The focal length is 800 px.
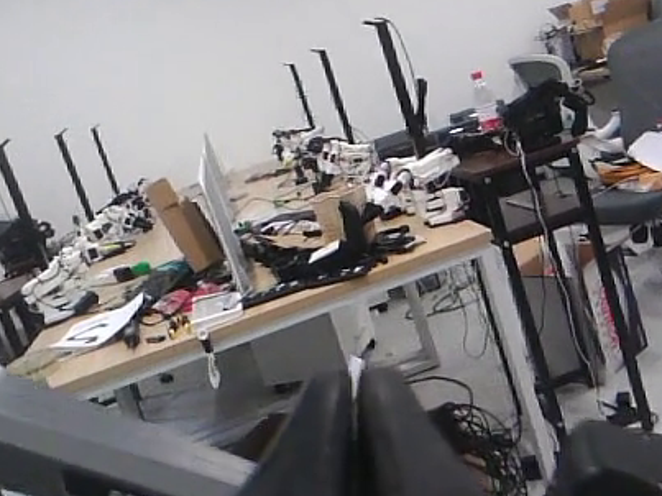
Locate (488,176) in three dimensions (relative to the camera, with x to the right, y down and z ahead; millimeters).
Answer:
(405, -183, 2049)

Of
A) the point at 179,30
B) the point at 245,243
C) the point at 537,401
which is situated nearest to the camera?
the point at 537,401

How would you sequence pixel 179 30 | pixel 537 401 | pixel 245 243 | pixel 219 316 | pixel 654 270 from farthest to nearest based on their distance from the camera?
pixel 179 30
pixel 654 270
pixel 245 243
pixel 537 401
pixel 219 316

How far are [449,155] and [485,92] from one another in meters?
0.334

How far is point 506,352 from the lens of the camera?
80.30 inches

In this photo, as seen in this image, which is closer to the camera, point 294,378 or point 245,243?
point 245,243

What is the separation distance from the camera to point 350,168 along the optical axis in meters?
3.054

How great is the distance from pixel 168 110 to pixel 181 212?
7.797 feet

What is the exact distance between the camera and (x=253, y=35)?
173.04 inches

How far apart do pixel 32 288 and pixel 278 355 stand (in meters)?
1.125

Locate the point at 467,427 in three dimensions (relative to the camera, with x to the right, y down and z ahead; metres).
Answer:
(0.370, 0.486, 2.204)

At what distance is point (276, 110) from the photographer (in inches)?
176.64

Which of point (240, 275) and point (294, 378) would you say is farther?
point (294, 378)

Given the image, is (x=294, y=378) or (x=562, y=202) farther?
(x=294, y=378)

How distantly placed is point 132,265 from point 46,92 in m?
2.104

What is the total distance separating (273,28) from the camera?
14.400 ft

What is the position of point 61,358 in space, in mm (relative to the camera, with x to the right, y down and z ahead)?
(-650, 266, 1987)

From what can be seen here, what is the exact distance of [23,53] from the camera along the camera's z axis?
4401 millimetres

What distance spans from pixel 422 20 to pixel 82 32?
1.859 meters

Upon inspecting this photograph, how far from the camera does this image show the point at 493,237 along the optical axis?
6.195ft

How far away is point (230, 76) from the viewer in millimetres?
4438

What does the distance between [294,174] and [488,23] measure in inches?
57.52

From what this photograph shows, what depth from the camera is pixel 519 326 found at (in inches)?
79.81
